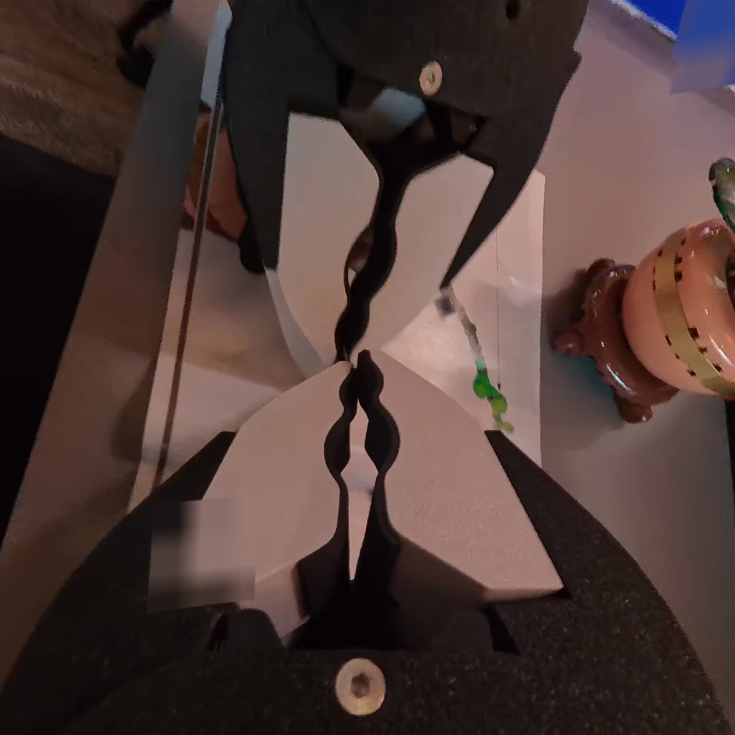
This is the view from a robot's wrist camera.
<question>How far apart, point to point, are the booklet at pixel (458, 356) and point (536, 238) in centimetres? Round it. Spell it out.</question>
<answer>ten centimetres</answer>
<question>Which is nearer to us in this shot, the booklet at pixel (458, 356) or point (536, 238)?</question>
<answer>the booklet at pixel (458, 356)</answer>
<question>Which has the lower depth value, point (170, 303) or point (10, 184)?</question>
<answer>point (170, 303)</answer>
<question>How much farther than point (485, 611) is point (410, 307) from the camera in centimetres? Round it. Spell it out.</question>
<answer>nine centimetres</answer>
